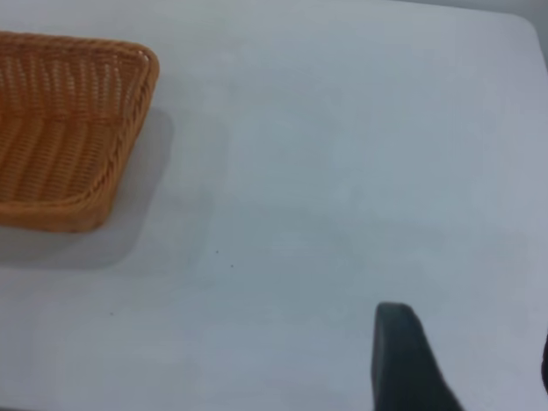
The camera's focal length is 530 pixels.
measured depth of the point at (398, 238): 503 millimeters
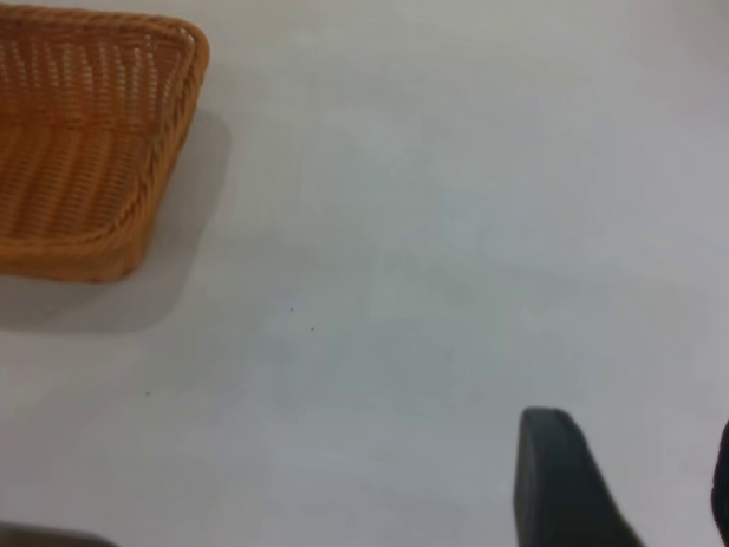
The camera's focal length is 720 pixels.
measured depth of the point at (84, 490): 409 millimeters
